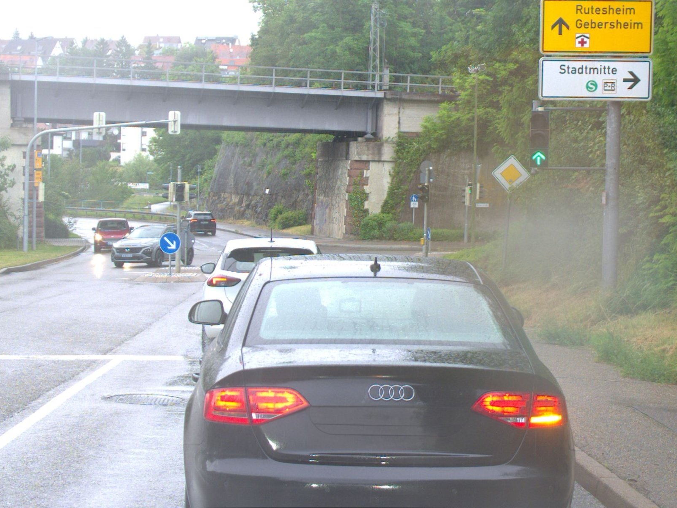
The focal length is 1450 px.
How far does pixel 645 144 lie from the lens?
23.2 m

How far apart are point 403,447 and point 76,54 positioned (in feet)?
237

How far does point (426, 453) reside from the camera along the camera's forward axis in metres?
5.84

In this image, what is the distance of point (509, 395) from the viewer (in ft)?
18.9

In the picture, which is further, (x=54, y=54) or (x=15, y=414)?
(x=54, y=54)

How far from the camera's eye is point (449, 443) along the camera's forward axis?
581 cm

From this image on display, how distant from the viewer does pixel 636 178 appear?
23.5m

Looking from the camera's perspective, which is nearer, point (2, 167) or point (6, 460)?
point (6, 460)

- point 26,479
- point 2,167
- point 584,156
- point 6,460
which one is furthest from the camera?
point 2,167

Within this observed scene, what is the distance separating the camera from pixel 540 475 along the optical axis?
228 inches

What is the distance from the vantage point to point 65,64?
75.7 meters

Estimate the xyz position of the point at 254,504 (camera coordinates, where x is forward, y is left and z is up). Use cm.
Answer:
(576, 33, -99)

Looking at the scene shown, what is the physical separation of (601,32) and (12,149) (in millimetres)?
49040

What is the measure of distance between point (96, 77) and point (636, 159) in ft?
183

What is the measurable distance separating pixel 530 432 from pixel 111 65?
72.4 meters

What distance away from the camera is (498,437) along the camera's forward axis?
584cm

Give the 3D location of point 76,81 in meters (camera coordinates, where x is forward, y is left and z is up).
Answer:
(76.90, 13.95, 9.08)

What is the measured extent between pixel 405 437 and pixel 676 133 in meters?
17.5

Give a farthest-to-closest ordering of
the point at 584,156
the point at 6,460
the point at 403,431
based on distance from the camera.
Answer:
the point at 584,156, the point at 6,460, the point at 403,431

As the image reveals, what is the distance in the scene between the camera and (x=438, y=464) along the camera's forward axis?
581cm

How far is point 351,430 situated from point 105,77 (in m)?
72.0

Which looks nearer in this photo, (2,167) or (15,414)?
(15,414)

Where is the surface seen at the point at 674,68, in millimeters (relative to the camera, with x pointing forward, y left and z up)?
(24114, -5561, 3051)
